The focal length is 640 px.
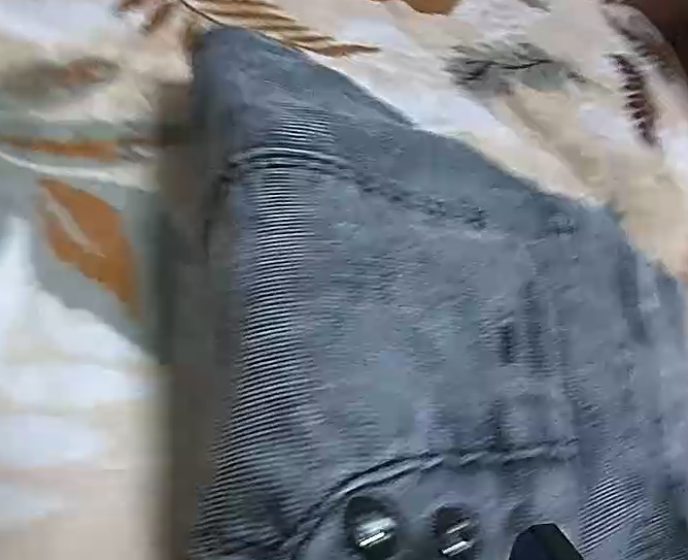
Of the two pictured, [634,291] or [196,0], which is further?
[196,0]

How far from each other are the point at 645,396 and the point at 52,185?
0.698 feet

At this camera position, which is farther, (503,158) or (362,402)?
(503,158)

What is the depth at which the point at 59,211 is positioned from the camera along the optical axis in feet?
0.61

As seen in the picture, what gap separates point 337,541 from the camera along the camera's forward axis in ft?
0.39

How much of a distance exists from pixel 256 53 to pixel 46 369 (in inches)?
5.03

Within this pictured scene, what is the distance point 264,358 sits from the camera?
0.14 m

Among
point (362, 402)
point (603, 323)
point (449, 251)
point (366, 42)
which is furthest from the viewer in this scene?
point (366, 42)

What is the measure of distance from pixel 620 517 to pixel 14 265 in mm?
191

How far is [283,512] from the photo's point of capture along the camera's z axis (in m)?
0.12

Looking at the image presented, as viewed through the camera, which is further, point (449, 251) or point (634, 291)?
point (634, 291)

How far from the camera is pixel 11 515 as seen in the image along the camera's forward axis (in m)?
0.13

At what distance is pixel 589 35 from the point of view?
0.56 metres

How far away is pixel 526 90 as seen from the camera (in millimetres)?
393

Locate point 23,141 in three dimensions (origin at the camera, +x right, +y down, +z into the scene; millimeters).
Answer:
(-109, -51, 196)

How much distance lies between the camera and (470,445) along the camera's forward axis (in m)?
0.15

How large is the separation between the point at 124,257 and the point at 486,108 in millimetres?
215

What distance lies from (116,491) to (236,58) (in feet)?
0.47

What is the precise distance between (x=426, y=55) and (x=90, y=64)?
0.665 ft

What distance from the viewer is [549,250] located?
0.701ft

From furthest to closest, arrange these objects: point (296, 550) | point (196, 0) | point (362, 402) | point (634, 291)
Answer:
point (196, 0)
point (634, 291)
point (362, 402)
point (296, 550)

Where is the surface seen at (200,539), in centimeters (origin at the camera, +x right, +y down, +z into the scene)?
(-3.0, 5.6, 12.5)

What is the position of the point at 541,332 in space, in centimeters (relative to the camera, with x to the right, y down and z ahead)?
(5.8, 1.4, 17.9)
